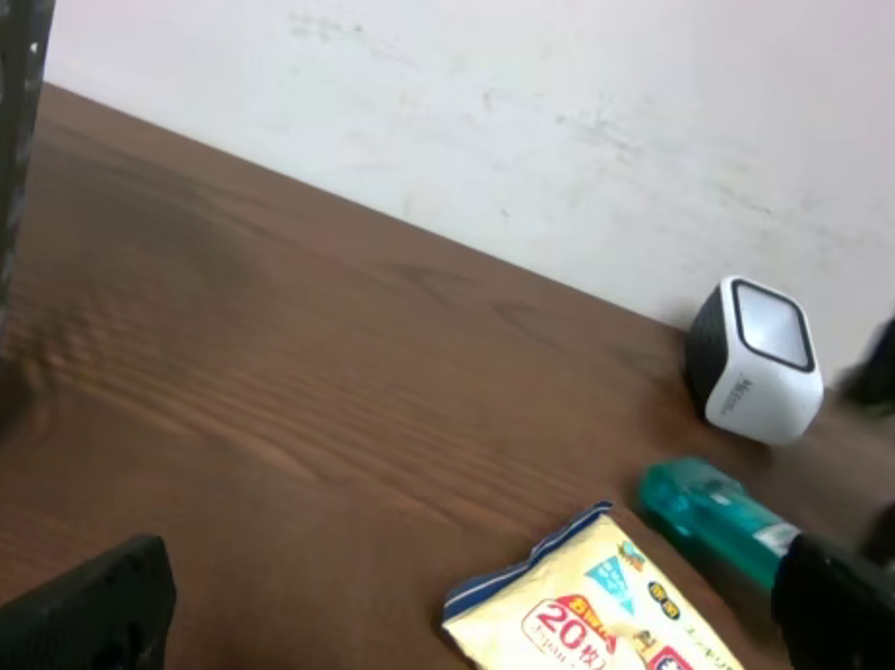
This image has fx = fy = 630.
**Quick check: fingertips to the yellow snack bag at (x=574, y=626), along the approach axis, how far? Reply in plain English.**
Along the tool axis, the yellow snack bag at (x=574, y=626) sits beyond the tool tip by 11.0 centimeters.

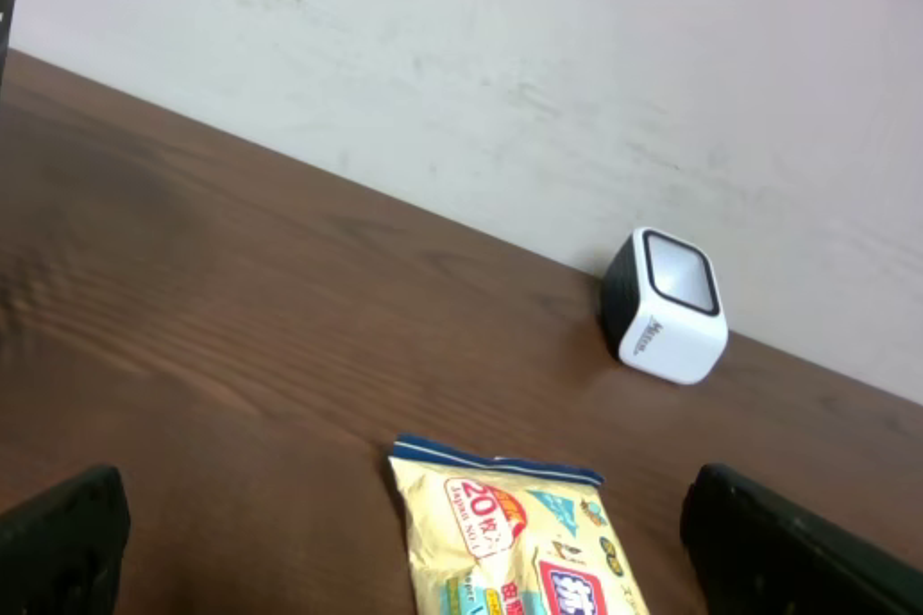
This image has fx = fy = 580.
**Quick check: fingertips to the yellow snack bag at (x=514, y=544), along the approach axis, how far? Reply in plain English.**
Along the tool axis, the yellow snack bag at (x=514, y=544) sits beyond the tool tip by 11.2 centimeters.

